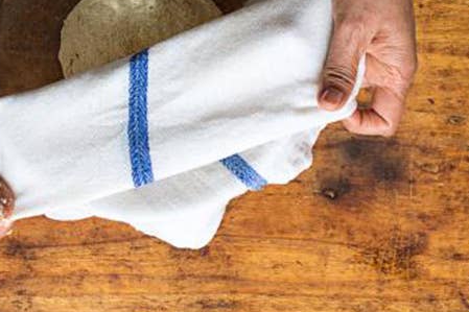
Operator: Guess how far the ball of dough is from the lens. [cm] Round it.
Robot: 118 cm
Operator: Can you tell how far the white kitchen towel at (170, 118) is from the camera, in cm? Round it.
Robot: 110 cm
